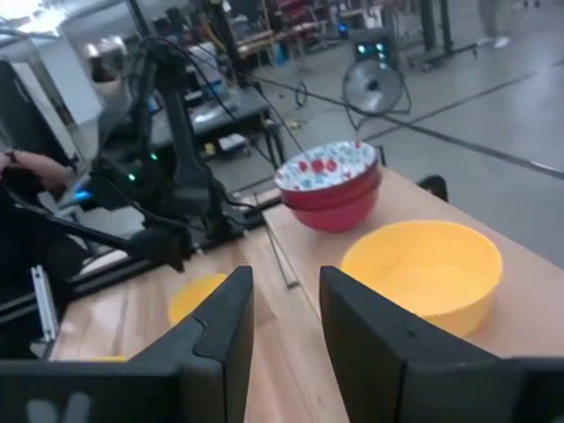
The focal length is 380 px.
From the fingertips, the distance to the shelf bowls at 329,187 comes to 29.6 cm.
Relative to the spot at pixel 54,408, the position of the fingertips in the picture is higher.
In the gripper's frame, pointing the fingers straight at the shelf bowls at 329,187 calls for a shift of 7.1 cm right and 5.7 cm down.
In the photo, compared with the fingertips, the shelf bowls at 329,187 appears higher.
